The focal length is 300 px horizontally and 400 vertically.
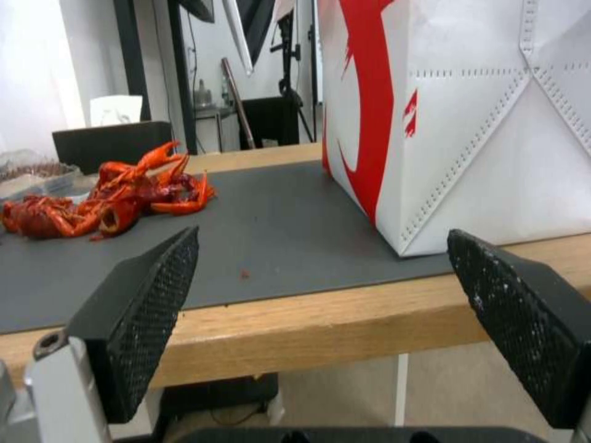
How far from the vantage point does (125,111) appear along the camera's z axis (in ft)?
2.321

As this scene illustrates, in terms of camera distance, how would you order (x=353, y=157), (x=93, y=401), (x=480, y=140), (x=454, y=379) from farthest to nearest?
(x=454, y=379)
(x=353, y=157)
(x=480, y=140)
(x=93, y=401)

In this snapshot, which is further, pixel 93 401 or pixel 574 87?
pixel 574 87

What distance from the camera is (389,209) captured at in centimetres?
22.5

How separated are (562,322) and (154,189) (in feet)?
1.249

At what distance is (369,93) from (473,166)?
0.087 metres

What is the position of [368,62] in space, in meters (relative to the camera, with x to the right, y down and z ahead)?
(0.056, -0.094, 0.234)

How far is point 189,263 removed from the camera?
0.112 m

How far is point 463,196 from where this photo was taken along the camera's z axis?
0.213 metres

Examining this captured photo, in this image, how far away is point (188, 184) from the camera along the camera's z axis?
383 millimetres

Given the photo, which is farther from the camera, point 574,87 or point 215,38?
point 215,38

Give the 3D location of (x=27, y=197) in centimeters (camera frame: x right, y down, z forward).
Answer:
(-32.6, -2.2, 35.8)

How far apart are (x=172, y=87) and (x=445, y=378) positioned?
1.438 meters

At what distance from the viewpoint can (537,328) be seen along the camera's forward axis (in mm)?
77

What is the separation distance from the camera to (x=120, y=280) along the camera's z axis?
3.37 inches

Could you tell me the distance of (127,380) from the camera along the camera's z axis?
0.074 m

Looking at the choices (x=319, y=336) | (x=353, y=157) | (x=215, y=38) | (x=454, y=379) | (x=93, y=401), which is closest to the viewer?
(x=93, y=401)

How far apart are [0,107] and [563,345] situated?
1.033 metres

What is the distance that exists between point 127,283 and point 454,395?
1319 millimetres

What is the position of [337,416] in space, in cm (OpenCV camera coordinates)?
(14.6, 53.9, 109.9)

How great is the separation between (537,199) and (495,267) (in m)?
0.177

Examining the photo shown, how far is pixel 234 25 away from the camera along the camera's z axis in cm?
117.0

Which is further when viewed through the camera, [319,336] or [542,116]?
[542,116]
